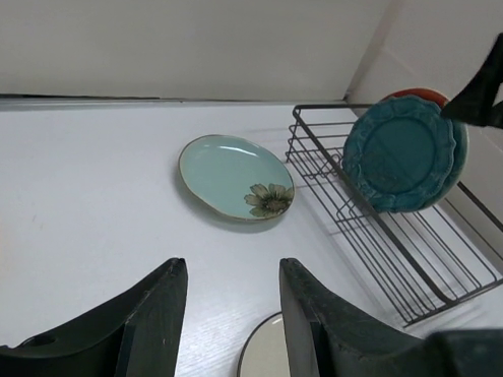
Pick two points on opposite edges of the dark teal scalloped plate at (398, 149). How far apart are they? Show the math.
Physical span ~ 19.4 cm
Edges: (368, 111), (436, 194)
Span in pixels = sqrt((436 - 368)**2 + (194 - 111)**2) = 107 px
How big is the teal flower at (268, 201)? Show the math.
Physical span ~ 7.6 cm
Edges: (246, 201), (291, 201)
Span in pixels = 291 - 246 = 45 px
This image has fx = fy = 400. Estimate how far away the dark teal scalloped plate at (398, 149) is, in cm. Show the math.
Depth = focal length * physical span / span in pixels = 400 * 19.4 / 107 = 72.5 cm
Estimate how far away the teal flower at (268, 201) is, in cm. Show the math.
Depth = focal length * physical span / span in pixels = 400 * 7.6 / 45 = 67.6 cm
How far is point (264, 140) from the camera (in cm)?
77.7
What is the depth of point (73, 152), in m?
0.593
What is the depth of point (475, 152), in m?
0.814
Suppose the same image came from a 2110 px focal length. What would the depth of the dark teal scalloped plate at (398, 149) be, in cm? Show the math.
Depth = focal length * physical span / span in pixels = 2110 * 19.4 / 107 = 382.6 cm
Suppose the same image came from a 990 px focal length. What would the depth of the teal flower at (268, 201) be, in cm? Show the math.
Depth = focal length * physical span / span in pixels = 990 * 7.6 / 45 = 167.2 cm
